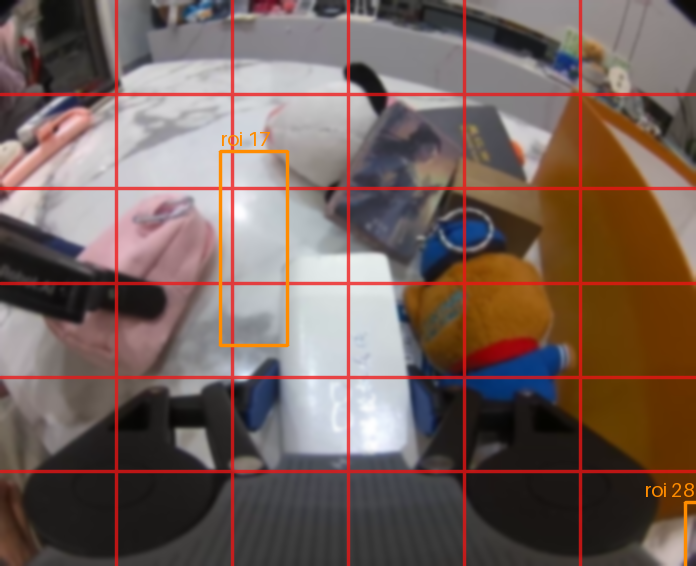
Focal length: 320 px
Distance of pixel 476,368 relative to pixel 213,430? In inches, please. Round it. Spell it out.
Four inches
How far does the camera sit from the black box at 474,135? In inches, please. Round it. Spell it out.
Nine inches
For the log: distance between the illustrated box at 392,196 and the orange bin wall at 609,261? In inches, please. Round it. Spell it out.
Five inches
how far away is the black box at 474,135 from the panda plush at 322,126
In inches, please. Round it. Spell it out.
Five inches
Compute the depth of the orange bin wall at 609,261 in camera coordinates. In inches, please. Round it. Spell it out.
Five inches
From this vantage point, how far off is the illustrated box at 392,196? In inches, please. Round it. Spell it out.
Seven inches
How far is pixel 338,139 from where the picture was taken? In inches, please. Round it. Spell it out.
Eight inches
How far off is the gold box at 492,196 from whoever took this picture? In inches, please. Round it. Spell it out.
Seven inches
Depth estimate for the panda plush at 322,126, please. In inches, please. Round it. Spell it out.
Eight inches
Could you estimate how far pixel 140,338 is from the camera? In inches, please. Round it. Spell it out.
Six inches
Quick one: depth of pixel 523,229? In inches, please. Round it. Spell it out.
Seven inches
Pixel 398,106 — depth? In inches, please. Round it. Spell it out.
Seven inches
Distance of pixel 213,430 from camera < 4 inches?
Yes
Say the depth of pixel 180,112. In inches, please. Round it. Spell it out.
Fourteen inches
